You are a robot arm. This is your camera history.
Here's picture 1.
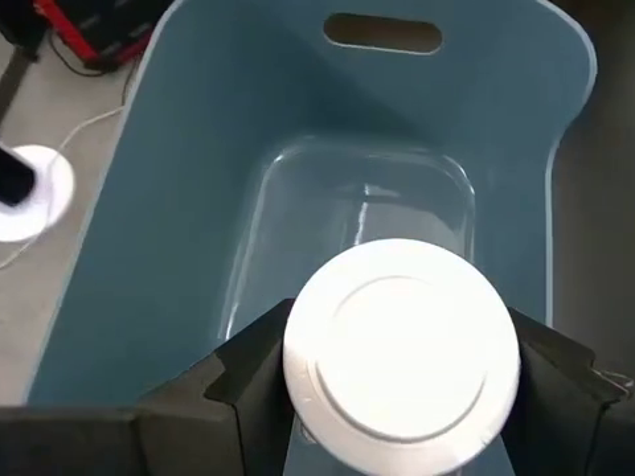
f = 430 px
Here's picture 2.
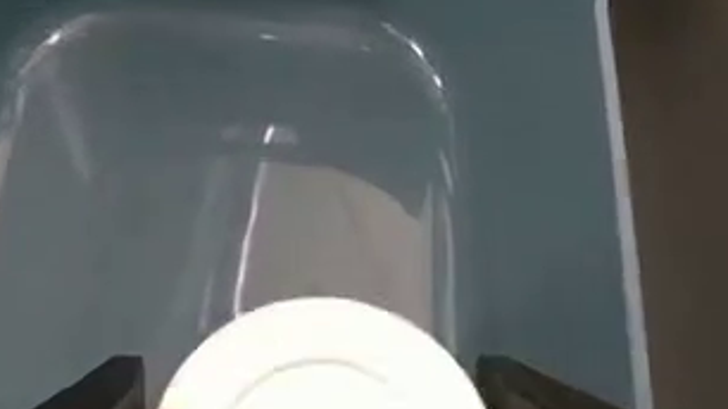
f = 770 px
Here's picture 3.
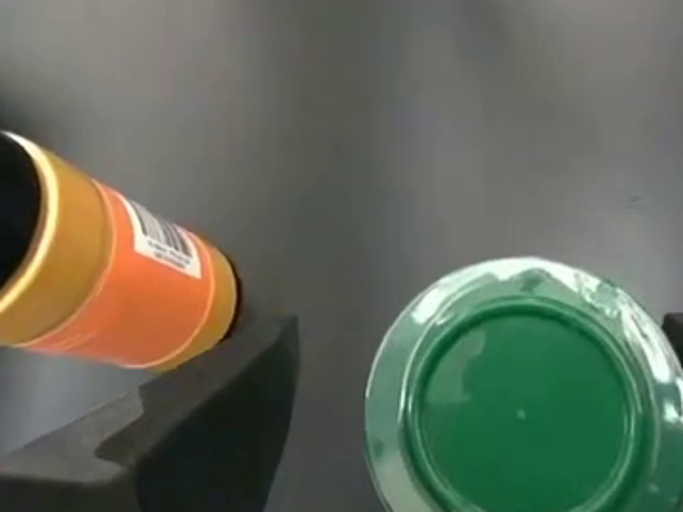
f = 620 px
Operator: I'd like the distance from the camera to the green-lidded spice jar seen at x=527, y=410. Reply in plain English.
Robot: I'd say 3.2 inches.
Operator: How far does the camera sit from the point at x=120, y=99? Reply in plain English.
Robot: The camera is 10.2 inches from the point at x=120, y=99.
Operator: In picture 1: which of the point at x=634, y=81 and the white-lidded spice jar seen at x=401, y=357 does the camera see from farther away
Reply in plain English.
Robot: I'd go with the point at x=634, y=81.
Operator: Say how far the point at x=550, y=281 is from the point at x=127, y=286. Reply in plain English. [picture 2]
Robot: Best guess: 4.5 inches.
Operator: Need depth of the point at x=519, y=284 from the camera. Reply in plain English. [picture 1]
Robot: It's 8.6 inches away.
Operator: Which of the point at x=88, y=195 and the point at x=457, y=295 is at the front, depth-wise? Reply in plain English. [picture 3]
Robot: That's the point at x=457, y=295.
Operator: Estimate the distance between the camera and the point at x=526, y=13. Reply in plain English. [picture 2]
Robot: It's 8.4 inches away.
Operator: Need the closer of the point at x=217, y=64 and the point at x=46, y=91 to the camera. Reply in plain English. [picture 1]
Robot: It's the point at x=217, y=64.
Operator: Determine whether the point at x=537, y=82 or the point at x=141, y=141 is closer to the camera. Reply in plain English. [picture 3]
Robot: The point at x=537, y=82 is in front.
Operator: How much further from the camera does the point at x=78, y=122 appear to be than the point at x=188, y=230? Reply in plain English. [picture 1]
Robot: It's 42.6 inches deeper.
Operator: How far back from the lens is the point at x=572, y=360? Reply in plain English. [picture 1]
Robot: Somewhere near 2.7 inches.
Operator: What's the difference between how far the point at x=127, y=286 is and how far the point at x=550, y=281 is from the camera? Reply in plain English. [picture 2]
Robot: Roughly 1.2 inches.
